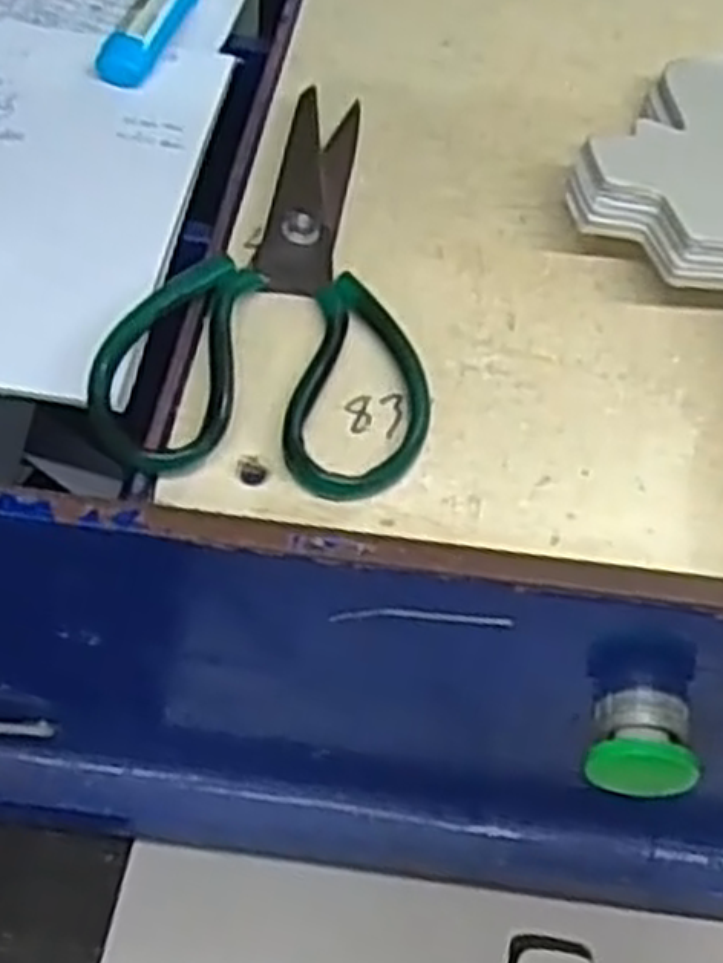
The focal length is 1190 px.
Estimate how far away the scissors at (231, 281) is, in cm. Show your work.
Edges: (314, 87), (317, 497)
Actual size across the view ≈ 15.6 cm
Apparent size = √((317 - 314)² + (497 - 87)²) = 410 px
Distance = focal length × actual size / apparent size = 1190 × 15.6 / 410 = 45.3 cm
